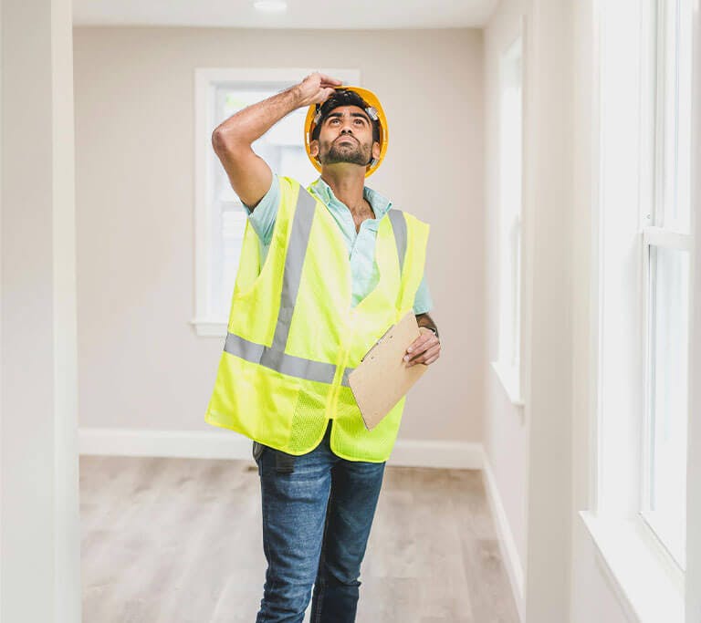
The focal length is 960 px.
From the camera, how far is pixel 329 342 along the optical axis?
7.07 ft

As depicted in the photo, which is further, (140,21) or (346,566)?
(140,21)

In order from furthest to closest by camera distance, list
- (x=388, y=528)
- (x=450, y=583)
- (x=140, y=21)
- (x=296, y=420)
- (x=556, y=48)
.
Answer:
(x=140, y=21), (x=388, y=528), (x=450, y=583), (x=556, y=48), (x=296, y=420)

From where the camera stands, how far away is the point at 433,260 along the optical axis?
5.45 m

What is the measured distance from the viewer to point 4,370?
8.13 ft

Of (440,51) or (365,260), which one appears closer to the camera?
(365,260)

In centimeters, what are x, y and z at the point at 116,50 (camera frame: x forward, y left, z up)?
(548, 134, 150)

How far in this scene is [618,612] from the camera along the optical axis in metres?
2.07

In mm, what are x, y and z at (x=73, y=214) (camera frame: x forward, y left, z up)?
(2617, 758, 265)

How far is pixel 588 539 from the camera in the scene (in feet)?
7.89

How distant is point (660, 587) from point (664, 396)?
1.43 ft

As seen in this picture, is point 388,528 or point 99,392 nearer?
point 388,528

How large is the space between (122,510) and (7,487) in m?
2.10

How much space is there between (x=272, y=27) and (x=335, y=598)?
151 inches

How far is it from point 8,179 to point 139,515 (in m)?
2.40

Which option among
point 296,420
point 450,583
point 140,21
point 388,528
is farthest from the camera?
point 140,21

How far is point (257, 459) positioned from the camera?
2168 millimetres

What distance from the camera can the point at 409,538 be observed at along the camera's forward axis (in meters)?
4.18

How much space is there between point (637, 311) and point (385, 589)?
68.9 inches

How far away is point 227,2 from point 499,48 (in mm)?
1364

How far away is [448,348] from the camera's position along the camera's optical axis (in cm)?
547

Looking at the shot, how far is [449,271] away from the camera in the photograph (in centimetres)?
543

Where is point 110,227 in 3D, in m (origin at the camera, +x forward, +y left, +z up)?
(5.58, 1.40, 0.49)
